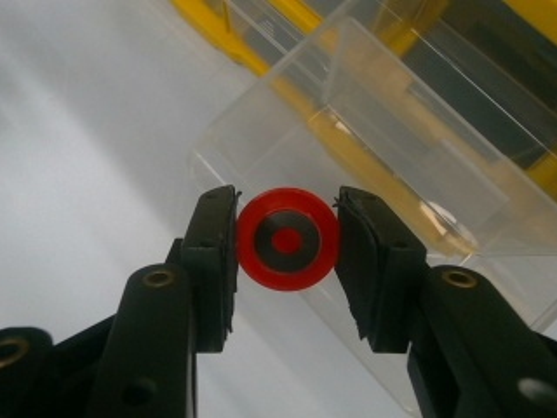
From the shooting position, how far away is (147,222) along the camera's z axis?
31.4 centimetres

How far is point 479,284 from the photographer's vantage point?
0.074 metres

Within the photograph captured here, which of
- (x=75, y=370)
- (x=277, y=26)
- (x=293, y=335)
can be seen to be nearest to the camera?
(x=75, y=370)

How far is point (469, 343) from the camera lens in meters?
0.058

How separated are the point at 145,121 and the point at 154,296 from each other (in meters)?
0.294

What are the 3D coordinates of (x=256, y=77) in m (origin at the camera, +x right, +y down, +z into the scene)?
(-0.020, -0.118, 0.337)

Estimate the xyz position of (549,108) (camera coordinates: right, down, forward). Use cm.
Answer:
(13.5, -5.0, 19.6)

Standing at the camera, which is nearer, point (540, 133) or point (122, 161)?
point (540, 133)

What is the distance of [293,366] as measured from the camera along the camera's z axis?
298 millimetres

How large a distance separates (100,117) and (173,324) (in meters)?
0.320

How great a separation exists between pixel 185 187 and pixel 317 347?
0.170 meters

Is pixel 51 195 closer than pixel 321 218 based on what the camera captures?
No

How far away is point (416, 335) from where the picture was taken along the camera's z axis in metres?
0.076

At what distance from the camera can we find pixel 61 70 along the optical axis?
0.335m

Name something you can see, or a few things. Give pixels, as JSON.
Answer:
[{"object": "red ring", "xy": [286, 239]}, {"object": "pulled-out clear drawer", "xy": [401, 164]}]

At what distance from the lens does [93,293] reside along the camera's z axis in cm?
30.3

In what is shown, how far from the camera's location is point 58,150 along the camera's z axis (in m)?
0.322

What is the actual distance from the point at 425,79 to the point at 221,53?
0.197m
